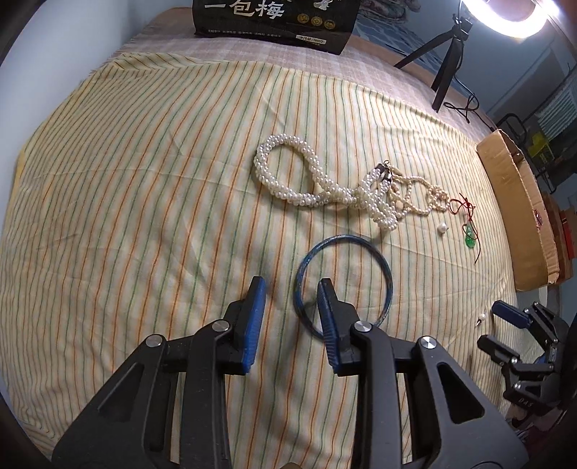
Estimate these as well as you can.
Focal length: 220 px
distance camera to the spot at (181, 159)	13.7 cm
the spot at (161, 264) depth (from camera)	11.4 cm
the spot at (181, 224) depth from viewpoint	12.4 cm
the spot at (298, 167) range from camera	15.8 cm
depth reading for the spot at (128, 113)	13.9 cm
